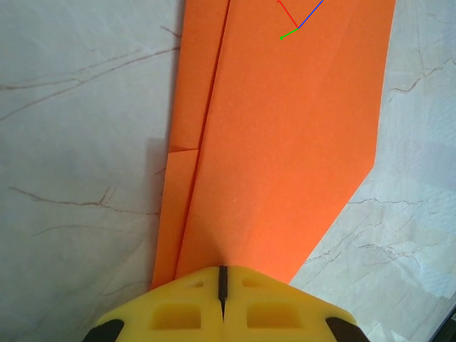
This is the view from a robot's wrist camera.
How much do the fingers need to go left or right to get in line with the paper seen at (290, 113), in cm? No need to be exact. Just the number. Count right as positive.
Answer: 2
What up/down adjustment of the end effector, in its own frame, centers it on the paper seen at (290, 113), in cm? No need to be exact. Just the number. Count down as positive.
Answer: -4
